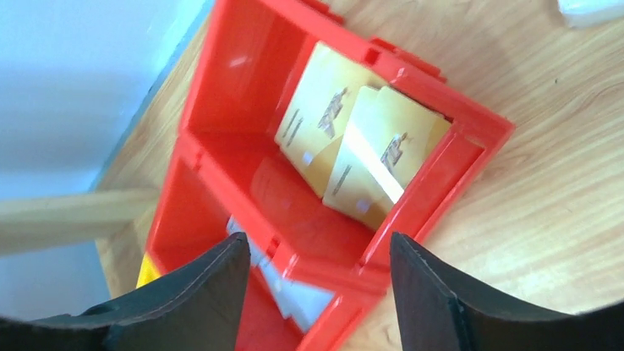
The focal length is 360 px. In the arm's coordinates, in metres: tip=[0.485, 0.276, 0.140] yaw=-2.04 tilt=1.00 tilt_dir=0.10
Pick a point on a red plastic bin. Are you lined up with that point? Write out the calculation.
Red plastic bin: at (233, 178)
Going straight down, the gripper lands at: (390, 224)
Gap right in the picture ≈ -0.099 m
Gap up in the picture ≈ 0.025 m
Picture right, in the arm's axes = (cos(yaw), sin(yaw)) = (cos(-2.04), sin(-2.04)) = (-0.452, -0.892)
Picture up, in the arm's axes = (-sin(yaw), cos(yaw)) = (0.892, -0.452)
Move = gap right × picture right + gap up × picture up = -0.099 × (-0.452, -0.892) + 0.025 × (0.892, -0.452) = (0.067, 0.077) m
Target = tip + move = (0.485, 0.276) + (0.067, 0.077) = (0.552, 0.353) m
Distance to move = √(0.067² + 0.077²) = 0.102 m
Lined up (within 0.02 m)? 0.102 ≥ 0.02, so no
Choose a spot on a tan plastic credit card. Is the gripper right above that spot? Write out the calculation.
Tan plastic credit card: at (395, 130)
Going straight down, the gripper lands at: (390, 224)
Gap right in the picture ≈ -0.013 m
Gap up in the picture ≈ 0.054 m
Picture right, in the arm's axes = (cos(yaw), sin(yaw)) = (cos(-2.04), sin(-2.04)) = (-0.452, -0.892)
Picture up, in the arm's axes = (-sin(yaw), cos(yaw)) = (0.892, -0.452)
Move = gap right × picture right + gap up × picture up = -0.013 × (-0.452, -0.892) + 0.054 × (0.892, -0.452) = (0.054, -0.013) m
Target = tip + move = (0.485, 0.276) + (0.054, -0.013) = (0.539, 0.263) m
Distance to move = √(0.054² + (-0.013)²) = 0.056 m
Lined up (within 0.02 m)? 0.056 ≥ 0.02, so no
